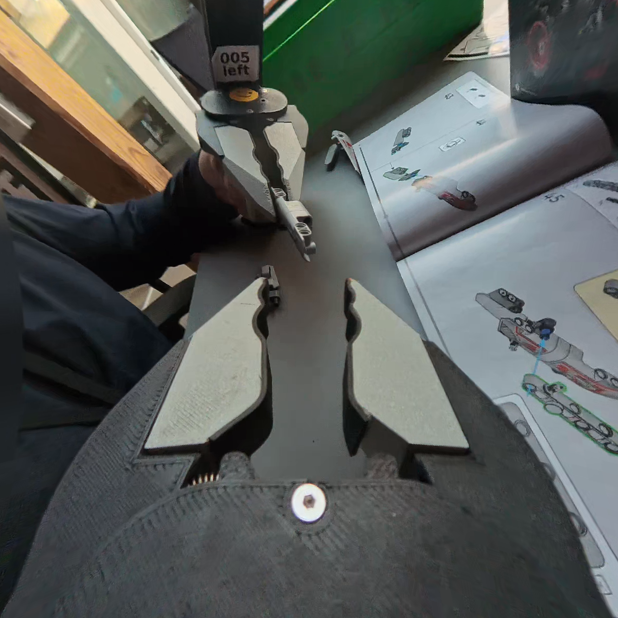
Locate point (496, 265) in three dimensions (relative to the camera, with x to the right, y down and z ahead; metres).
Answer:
(0.106, -0.025, 0.161)

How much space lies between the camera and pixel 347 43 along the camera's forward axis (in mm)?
320

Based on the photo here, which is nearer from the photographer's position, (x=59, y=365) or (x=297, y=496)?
(x=297, y=496)

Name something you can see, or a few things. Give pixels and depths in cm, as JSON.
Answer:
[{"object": "green bin", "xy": [353, 44], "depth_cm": 32.1}]

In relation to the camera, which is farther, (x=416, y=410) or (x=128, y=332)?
(x=128, y=332)

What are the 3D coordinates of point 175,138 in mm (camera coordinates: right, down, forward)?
(-1993, -2544, 4218)

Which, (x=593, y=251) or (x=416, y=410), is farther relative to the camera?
(x=593, y=251)

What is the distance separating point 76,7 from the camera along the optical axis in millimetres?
3096

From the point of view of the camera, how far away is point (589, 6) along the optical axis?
13.9cm

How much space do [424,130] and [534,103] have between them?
8.5cm

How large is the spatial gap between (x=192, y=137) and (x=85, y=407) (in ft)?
15.892

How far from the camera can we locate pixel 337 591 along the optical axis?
0.133ft

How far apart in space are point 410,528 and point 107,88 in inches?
209.28

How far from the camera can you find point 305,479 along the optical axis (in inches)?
6.45

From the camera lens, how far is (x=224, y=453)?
6.5 cm

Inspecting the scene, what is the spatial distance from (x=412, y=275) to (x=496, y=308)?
0.167 ft

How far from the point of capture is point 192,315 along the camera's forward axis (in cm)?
32.8

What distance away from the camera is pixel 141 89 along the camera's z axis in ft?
12.182
